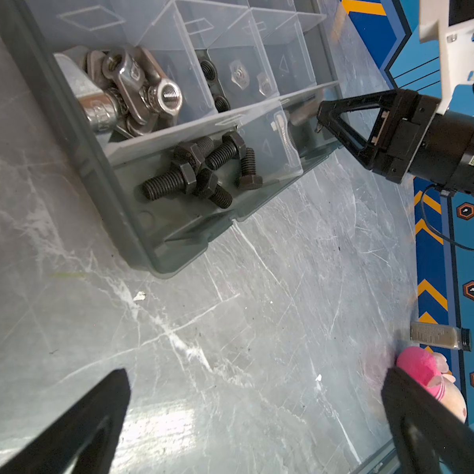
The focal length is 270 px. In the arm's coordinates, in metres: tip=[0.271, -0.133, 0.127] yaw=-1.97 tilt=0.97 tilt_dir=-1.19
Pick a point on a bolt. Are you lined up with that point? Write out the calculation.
Bolt: pixel (249, 181)
Spot straight below the gripper: (125, 337)
Offset right in the image ≈ 0.088 m
Offset up in the image ≈ 0.114 m
Image right, in the arm's axes = (cos(yaw), sin(yaw)) = (cos(-1.97), sin(-1.97)) = (-0.389, -0.921)
Image up, in the arm's axes = (-sin(yaw), cos(yaw)) = (0.921, -0.389)
Move = offset right × image right + offset up × image up = 0.088 × (-0.389, -0.921) + 0.114 × (0.921, -0.389) = (0.071, -0.125) m
New position = tip + move = (0.271, -0.133) + (0.071, -0.125) = (0.342, -0.258) m
Length of the move = √(0.071² + (-0.125)²) = 0.144 m
Lined up (within 0.02 m)? 0.144 ≥ 0.02, so no
